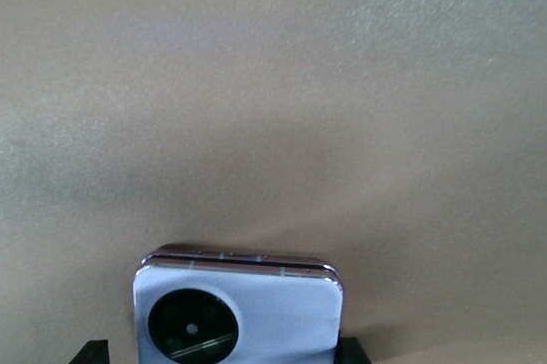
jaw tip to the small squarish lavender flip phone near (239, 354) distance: 0.026 m
